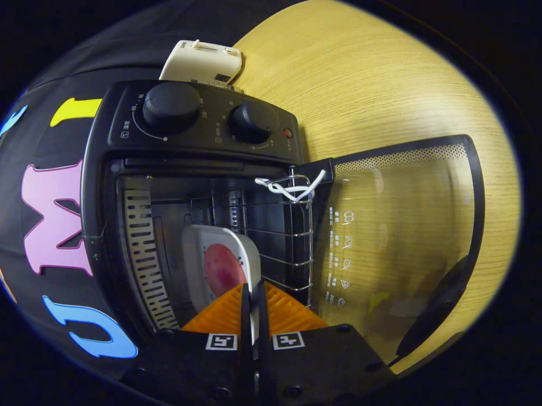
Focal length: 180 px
Prompt: Along the viewing direction, how far away is the black toaster oven located at 197,148?
Response: roughly 10.7 centimetres

Prompt: What is the direct line distance between the spot at 194,139 and the black toaster oven located at 197,148?
Response: roughly 0.7 centimetres

Prompt: Check whether the distance from the camera to the spot at 375,319 is below 9.2 centimetres.
Response: nope

Prompt: How far off is the spot at 294,79 from whoever took this picture?
Response: roughly 19.8 centimetres

Prompt: Give me the range from the camera to the spot at 201,114.
Response: roughly 10.8 centimetres

Prompt: how far away is the spot at 139,89 from the camera in this shot
Response: roughly 7.3 centimetres

